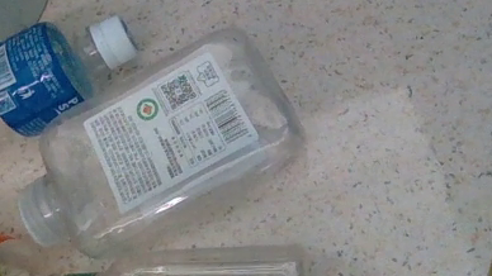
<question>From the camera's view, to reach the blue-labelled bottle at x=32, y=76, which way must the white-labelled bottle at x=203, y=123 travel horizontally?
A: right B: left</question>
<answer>B</answer>
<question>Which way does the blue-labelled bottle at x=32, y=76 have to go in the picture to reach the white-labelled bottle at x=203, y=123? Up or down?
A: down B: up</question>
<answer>A</answer>
